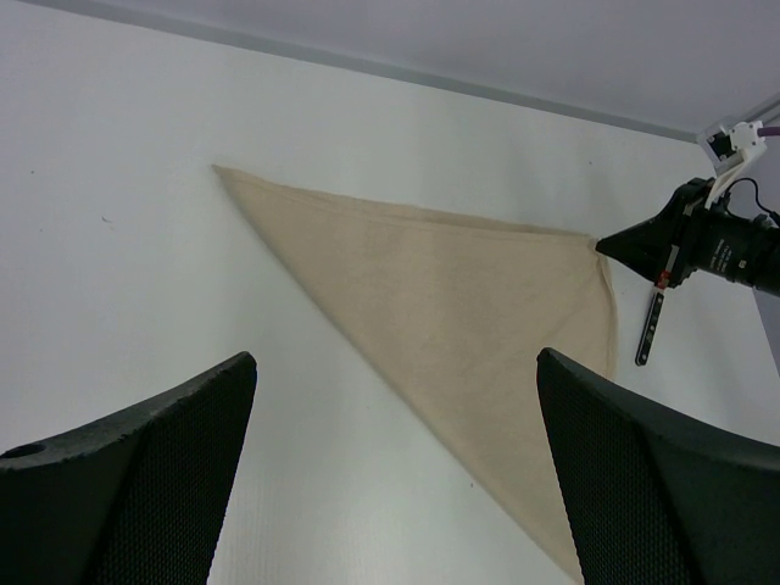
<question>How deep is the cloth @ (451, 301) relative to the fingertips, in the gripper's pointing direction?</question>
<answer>26.4 cm.</answer>
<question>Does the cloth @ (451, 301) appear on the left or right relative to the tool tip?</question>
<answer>Right!</answer>
